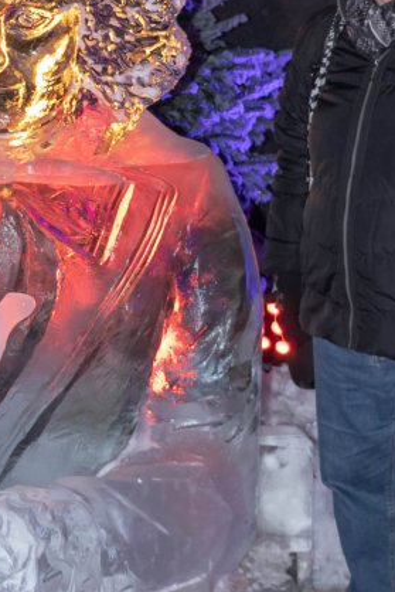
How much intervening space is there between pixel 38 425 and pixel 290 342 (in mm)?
780

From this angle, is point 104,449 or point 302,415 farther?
point 302,415

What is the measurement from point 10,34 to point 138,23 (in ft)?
0.71

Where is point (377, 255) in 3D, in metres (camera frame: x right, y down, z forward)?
(0.32, -0.07, 2.73)

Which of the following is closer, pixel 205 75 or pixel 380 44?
pixel 380 44

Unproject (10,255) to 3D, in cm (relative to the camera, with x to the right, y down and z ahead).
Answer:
(-31, -7, 249)

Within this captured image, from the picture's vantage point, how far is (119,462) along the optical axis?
2.52 metres

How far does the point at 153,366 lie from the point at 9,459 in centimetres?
29

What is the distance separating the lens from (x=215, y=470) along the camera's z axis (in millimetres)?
2463

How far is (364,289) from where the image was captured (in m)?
2.76

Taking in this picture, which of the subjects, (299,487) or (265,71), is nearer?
(299,487)

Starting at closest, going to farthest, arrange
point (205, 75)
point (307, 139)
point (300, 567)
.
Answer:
point (307, 139)
point (300, 567)
point (205, 75)

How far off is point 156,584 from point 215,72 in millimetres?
2500

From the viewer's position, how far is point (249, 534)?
2613mm

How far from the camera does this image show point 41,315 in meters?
2.51

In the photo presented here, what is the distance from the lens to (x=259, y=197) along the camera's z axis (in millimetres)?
4695

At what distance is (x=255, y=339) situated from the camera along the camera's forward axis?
2571 millimetres

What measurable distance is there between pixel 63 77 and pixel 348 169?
2.00 feet

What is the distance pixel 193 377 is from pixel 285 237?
24.8 inches

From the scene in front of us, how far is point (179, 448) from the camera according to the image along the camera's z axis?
2.47m

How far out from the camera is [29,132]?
7.95 feet

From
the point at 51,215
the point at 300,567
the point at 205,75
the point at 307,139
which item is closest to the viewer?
the point at 51,215

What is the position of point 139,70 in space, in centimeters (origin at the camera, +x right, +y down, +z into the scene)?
(-9, -37, 243)
